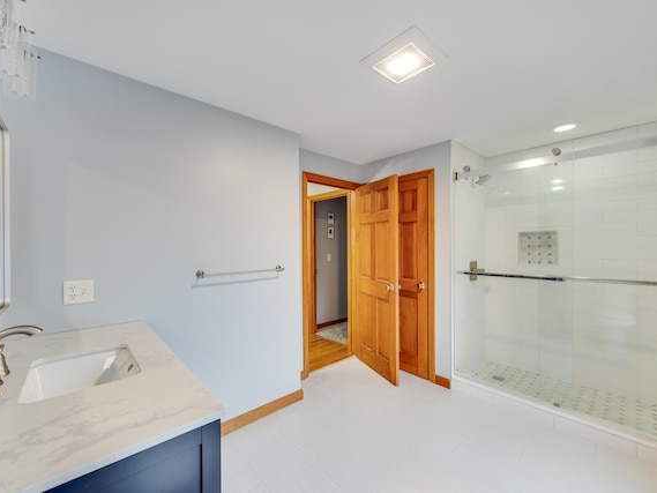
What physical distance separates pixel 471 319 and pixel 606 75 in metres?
2.14

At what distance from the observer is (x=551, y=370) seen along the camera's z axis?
9.11 ft

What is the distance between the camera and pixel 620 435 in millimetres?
1901

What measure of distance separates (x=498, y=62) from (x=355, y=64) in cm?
74

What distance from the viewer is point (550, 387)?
261cm

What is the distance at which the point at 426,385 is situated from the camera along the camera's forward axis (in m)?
2.76

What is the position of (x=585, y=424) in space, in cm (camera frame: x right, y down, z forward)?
(173, 120, 202)

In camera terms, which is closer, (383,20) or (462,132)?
(383,20)

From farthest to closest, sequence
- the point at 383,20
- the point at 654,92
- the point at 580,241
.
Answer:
the point at 580,241, the point at 654,92, the point at 383,20

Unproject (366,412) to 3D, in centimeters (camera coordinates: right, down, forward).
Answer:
(29, 129, 229)

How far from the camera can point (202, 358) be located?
1906 millimetres

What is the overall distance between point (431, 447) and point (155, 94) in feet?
9.09

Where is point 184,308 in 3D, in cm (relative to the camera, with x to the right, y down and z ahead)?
(-91, 39, 183)

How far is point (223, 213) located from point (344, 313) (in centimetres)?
330

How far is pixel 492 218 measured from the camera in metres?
3.13

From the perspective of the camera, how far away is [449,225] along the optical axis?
2689 millimetres

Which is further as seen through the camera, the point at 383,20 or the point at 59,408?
the point at 383,20

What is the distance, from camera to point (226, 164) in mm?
2018

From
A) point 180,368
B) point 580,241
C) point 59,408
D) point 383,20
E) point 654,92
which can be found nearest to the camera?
point 59,408

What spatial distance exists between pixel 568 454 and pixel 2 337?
113 inches

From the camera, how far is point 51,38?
1.33 metres

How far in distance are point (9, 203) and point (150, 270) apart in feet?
2.16
